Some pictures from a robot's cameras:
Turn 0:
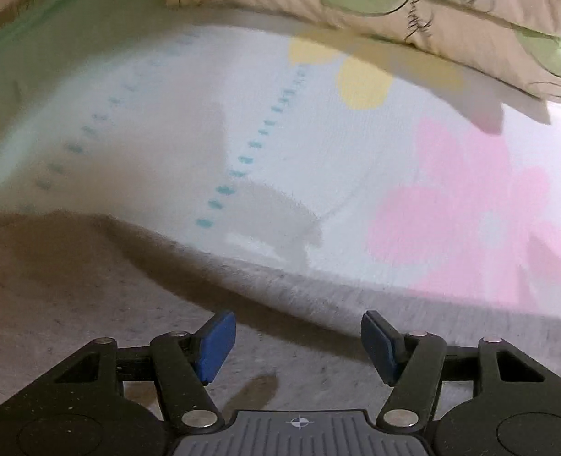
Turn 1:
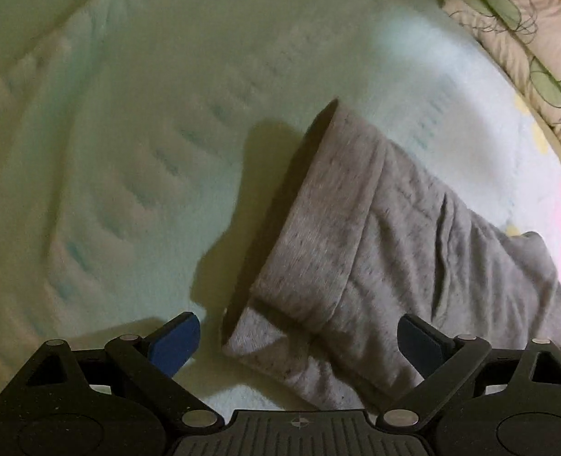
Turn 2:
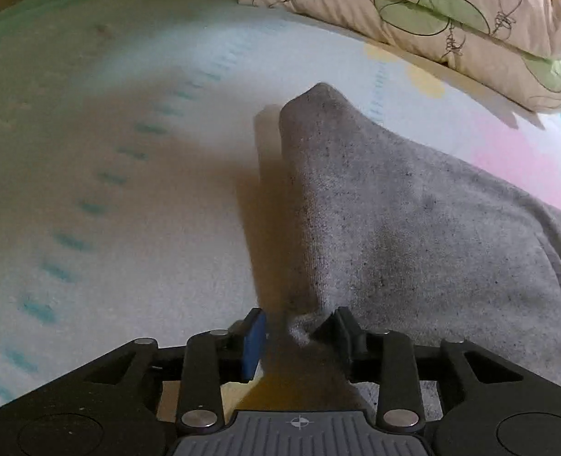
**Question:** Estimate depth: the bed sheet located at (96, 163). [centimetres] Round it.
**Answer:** Roughly 19 cm.

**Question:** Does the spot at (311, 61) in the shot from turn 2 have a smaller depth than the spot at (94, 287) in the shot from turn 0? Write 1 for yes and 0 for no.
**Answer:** 0

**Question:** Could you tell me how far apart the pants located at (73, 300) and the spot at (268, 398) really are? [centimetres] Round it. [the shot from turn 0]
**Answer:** Roughly 14 cm.

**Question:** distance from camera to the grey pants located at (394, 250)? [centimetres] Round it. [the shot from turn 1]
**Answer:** Roughly 18 cm.

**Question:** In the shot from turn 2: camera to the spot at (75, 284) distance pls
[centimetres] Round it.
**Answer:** Roughly 14 cm.

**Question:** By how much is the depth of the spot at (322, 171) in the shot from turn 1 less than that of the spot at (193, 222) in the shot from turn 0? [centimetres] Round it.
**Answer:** 6 cm.

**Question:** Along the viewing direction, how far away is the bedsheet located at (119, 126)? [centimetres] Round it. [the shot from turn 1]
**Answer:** Roughly 17 cm.

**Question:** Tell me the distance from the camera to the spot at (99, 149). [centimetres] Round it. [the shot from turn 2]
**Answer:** Roughly 20 cm.

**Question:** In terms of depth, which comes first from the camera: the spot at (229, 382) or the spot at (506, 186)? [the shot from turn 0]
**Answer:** The spot at (229, 382).

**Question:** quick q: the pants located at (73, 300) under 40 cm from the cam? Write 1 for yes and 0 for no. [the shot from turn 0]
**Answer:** 1

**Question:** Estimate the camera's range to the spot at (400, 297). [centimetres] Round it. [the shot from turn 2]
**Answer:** Roughly 14 cm.

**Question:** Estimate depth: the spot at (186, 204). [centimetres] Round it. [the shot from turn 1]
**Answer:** Roughly 17 cm.

